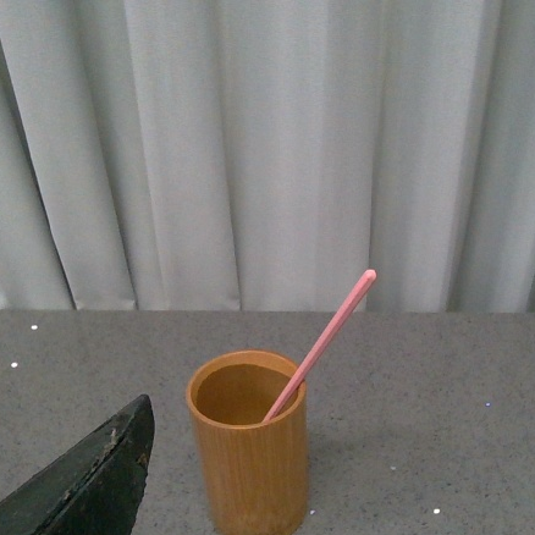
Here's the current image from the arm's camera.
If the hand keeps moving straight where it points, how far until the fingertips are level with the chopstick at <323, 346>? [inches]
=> 7.2 inches
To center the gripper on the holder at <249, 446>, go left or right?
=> left
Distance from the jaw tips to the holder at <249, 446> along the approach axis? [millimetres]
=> 144 millimetres
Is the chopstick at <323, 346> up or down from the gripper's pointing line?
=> down
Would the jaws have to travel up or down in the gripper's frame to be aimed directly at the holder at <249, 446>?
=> down
